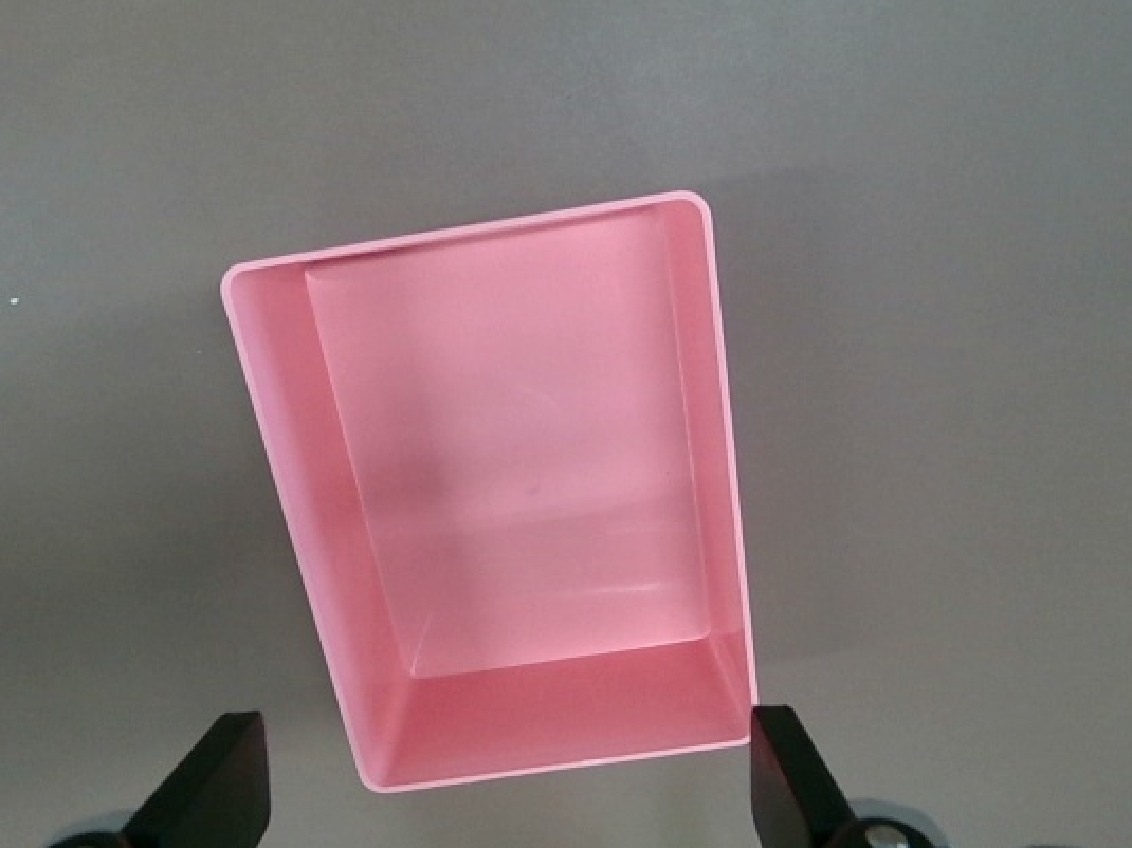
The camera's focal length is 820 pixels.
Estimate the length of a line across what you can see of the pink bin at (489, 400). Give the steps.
Actual size: about 24.2 cm
Edge pixels: (292, 535), (733, 463)
Size in pixels = sqrt((733 - 292)^2 + (535 - 463)^2) = 447 px
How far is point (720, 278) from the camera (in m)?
0.495
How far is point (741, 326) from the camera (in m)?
0.504
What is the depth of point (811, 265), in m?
0.493
